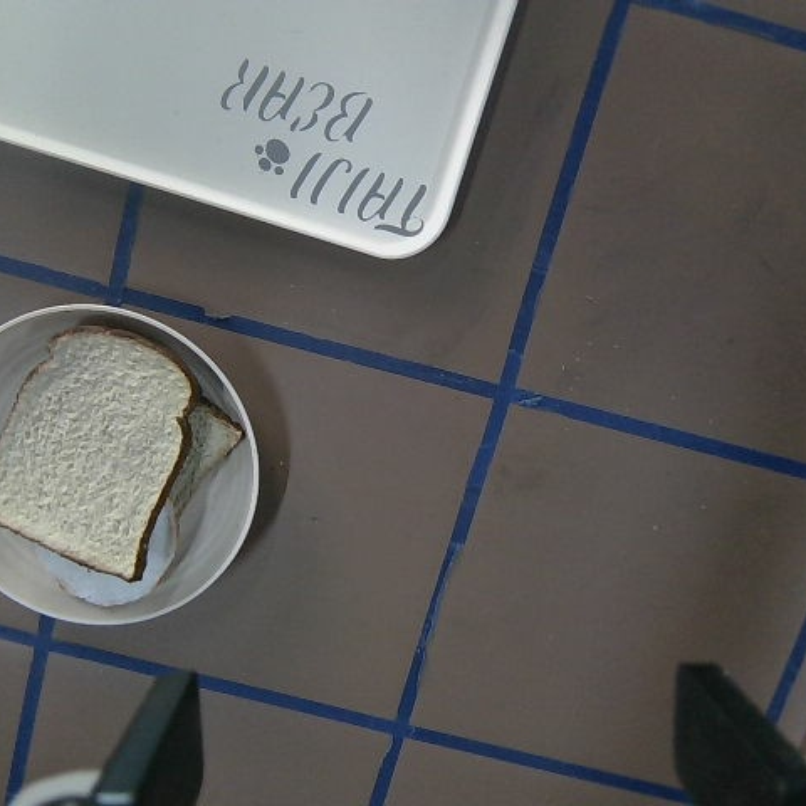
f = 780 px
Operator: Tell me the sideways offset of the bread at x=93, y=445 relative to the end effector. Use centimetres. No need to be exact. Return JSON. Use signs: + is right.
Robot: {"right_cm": -18}
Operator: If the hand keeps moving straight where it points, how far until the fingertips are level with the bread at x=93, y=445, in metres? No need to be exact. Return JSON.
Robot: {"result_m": 0.30}
